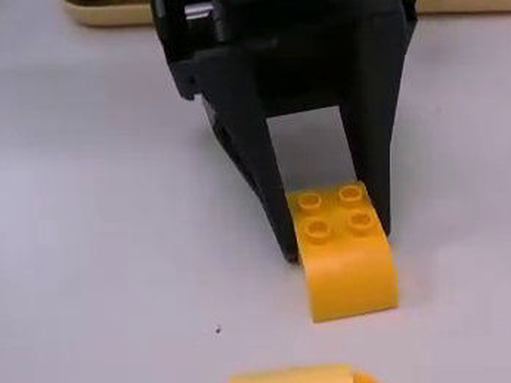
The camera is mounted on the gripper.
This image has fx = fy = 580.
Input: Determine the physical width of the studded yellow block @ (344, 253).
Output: Roughly 3.2 cm
